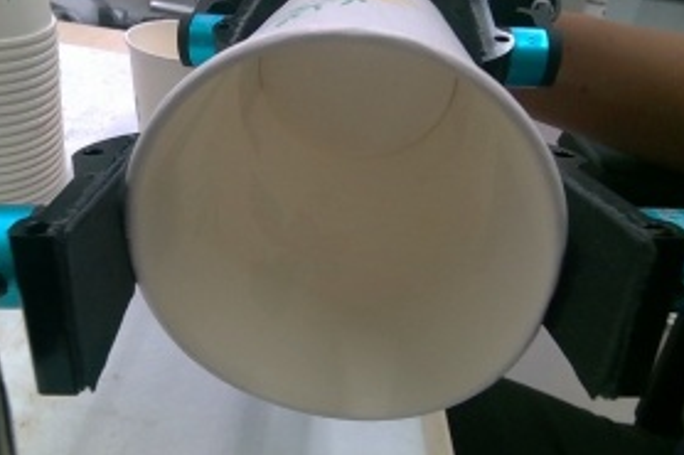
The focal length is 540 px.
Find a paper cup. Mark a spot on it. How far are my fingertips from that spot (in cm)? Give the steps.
Where the fingertips would meet: at (318, 199), depth ≈ 11.4 cm
Paper cup: at (348, 220), depth ≈ 12.9 cm
Ahead = object depth − fingertip depth = 12.9 − 11.4 = 1.5 cm
Right of the fingertips ≈ 0.8 cm
Down from the fingertips ≈ 0.6 cm
Distance = √(ahead² + right² + down²) = √(1.5² + 0.8² + 0.6²) = 1.8 cm
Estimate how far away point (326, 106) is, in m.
0.147
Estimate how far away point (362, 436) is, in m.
0.201
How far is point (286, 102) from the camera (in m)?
0.148
